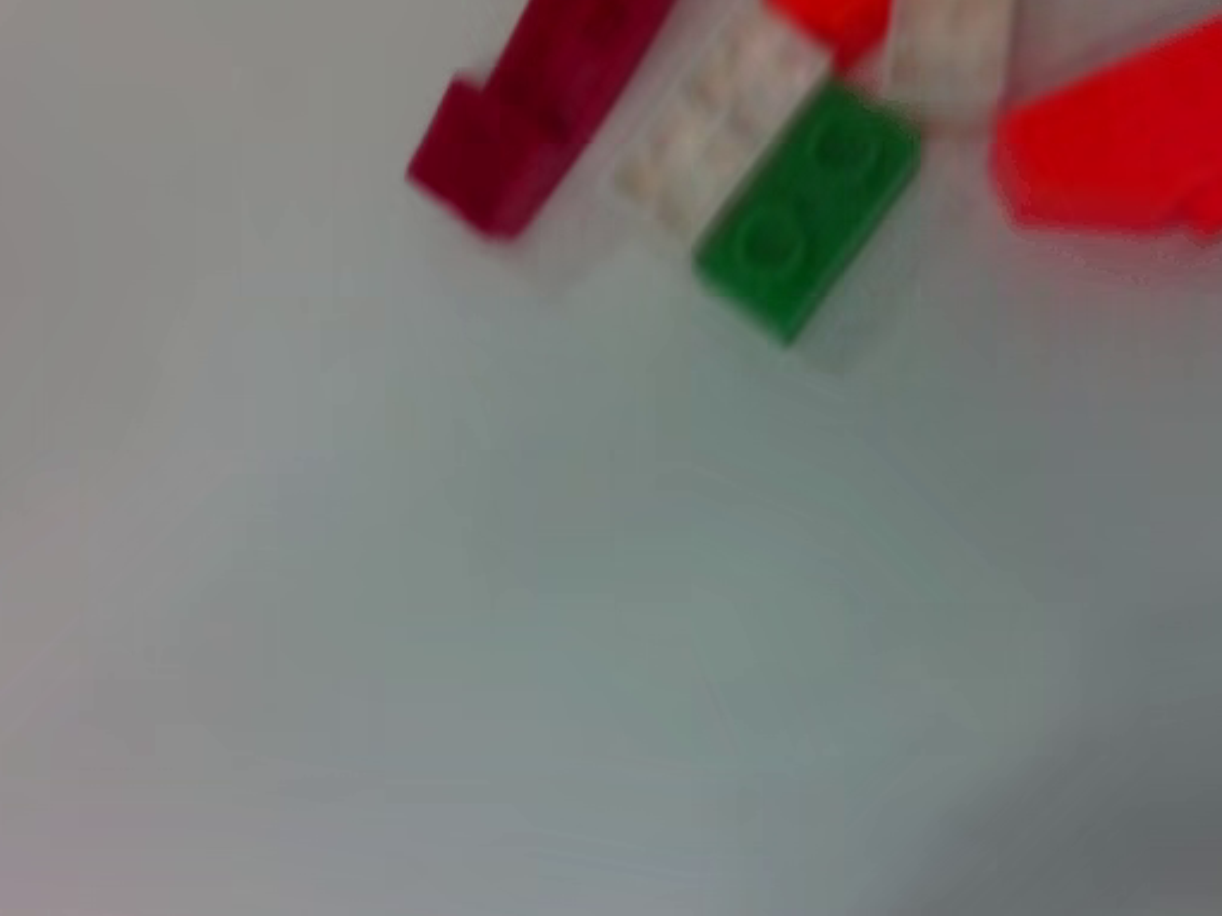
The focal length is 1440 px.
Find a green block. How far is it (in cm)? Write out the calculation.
Position in the image: (842, 163)
Edge pixels: (739, 302), (883, 110)
Size in the image = √((883 - 739)² + (302 - 110)²) = 240 px
Physical size ≈ 3.3 cm
Distance from the camera = focal length × physical size / size in the image = 1440 × 3.3 / 240 = 19.8 cm
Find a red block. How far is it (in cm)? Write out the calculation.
Position in the image: (1156, 144)
Edge pixels: (1101, 72), (1173, 226)
Size in the image = √((1173 - 1101)² + (226 - 72)²) = 170 px
Physical size ≈ 2.2 cm
Distance from the camera = focal length × physical size / size in the image = 1440 × 2.2 / 170 = 18.6 cm
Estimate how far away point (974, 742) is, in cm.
19.9
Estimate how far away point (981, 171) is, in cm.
20.5
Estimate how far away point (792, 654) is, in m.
0.20
